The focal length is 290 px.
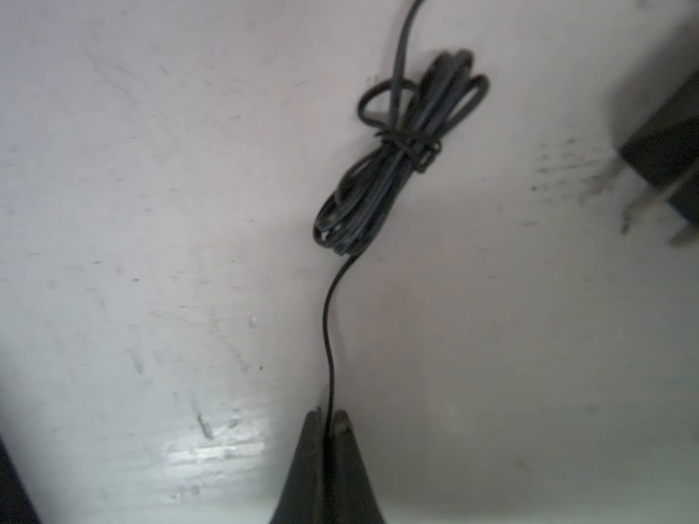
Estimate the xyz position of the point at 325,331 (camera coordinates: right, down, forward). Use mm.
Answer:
(-8, 21, 97)

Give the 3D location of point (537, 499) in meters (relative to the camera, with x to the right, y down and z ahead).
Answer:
(0.059, 0.070, 0.099)

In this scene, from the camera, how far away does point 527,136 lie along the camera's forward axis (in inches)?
3.77

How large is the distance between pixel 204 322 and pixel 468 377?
8.9cm

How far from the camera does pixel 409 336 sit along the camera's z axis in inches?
3.83

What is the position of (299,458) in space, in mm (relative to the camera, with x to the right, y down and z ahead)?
(-12, 45, 72)

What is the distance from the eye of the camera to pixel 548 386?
3.85 inches

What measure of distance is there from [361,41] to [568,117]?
0.068 metres

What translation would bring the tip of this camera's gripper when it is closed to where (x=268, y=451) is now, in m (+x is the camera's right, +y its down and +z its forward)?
(-0.019, 0.011, 0.004)

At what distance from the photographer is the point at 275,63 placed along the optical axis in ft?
0.314

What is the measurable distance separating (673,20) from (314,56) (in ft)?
0.354

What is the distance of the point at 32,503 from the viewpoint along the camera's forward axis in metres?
0.101

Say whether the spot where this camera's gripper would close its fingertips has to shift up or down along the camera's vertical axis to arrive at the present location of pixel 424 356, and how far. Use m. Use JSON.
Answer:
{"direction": "up", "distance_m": 0.021}

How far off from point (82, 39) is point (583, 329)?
0.627ft

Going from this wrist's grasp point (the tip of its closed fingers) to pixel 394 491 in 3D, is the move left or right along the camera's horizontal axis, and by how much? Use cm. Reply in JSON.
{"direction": "right", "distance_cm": 2.3}

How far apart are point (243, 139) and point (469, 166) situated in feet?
0.243

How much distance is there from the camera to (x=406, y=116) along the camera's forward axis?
0.093 meters

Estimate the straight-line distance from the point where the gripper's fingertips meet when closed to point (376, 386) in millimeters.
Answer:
21

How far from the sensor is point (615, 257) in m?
0.096

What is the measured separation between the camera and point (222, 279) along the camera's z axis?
9.8cm

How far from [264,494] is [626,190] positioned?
0.482 ft

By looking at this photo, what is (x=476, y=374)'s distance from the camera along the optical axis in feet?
0.321
